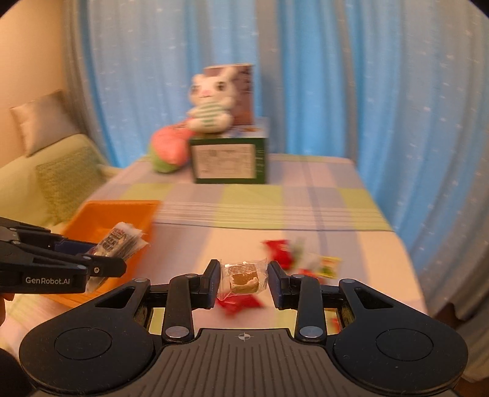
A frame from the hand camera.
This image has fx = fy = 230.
Which statement about distance from the camera is false: the small red candy @ column 235, row 304 is nearer or the white plush bunny is nearer?
1: the white plush bunny is nearer
2: the small red candy is nearer
1
A graduated filter darkens the photo progressively toward its top edge. Which of the small red candy @ column 235, row 304 or the white plush bunny gets darkened more?
1: the white plush bunny
2: the small red candy
1
Which statement about distance from the camera is true: the white plush bunny is nearer or the small red candy @ column 235, row 304 is nearer?
1: the white plush bunny is nearer
2: the small red candy is nearer
2
